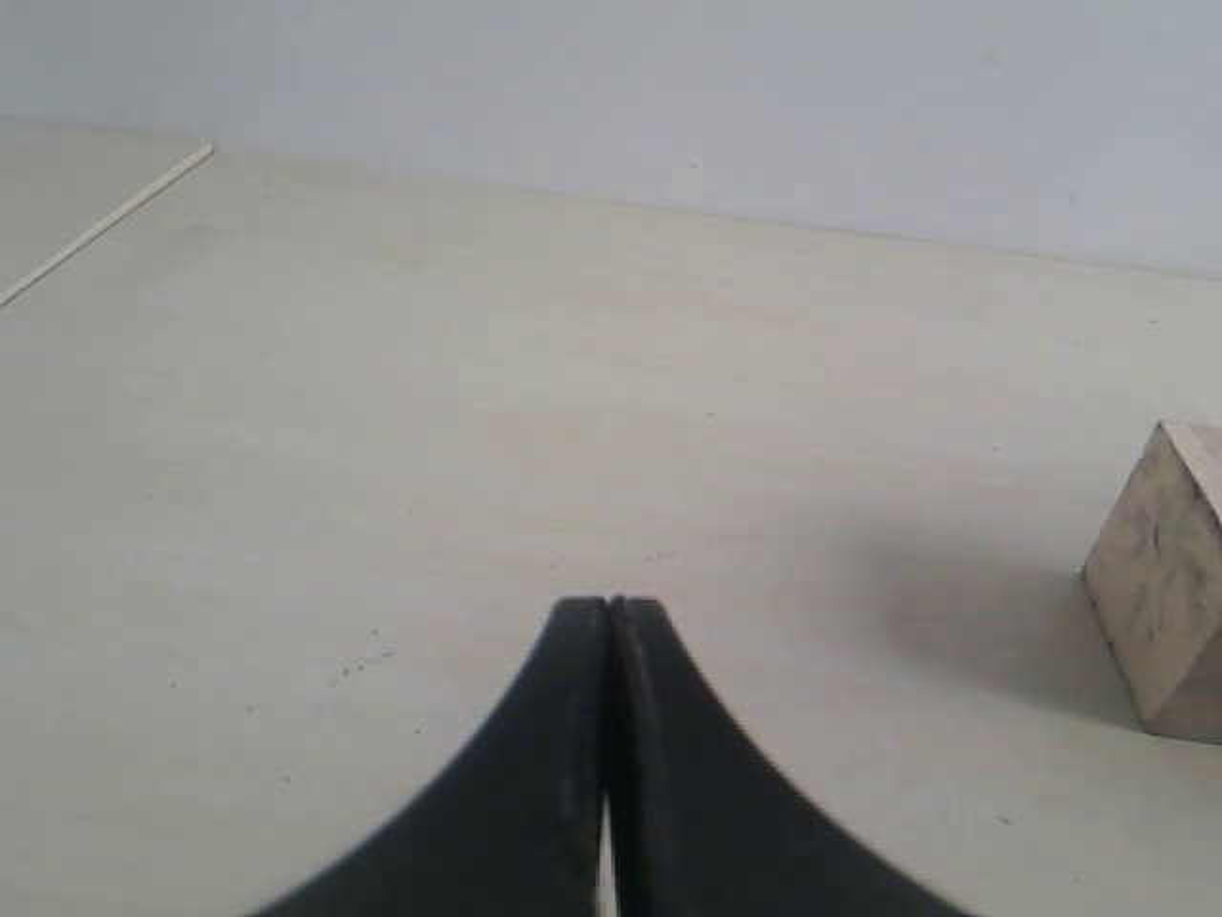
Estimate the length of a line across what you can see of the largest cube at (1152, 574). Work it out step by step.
Physical size ≈ 10.2 cm
Edges: (1152, 432), (1152, 732)
Size in pixels = 732 - 432 = 300 px
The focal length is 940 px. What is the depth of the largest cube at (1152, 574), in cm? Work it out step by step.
Depth = focal length · physical size / size in pixels = 940 · 10.2 / 300 = 32.0 cm
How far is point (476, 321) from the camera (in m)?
0.521
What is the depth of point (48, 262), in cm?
54.6
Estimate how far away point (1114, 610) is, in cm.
35.0
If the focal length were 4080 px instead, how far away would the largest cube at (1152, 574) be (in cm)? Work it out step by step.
Depth = focal length · physical size / size in pixels = 4080 · 10.2 / 300 = 138.7 cm
